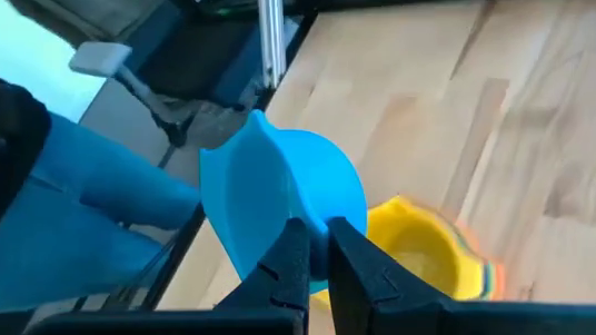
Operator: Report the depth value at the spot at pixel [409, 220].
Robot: 19.7 centimetres
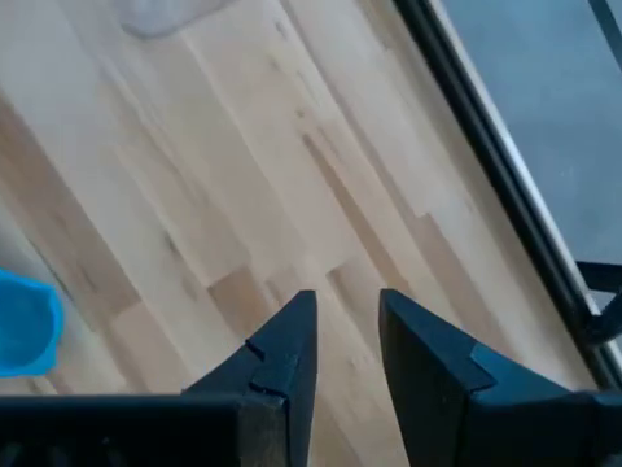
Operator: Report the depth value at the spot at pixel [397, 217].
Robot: 37.9 centimetres
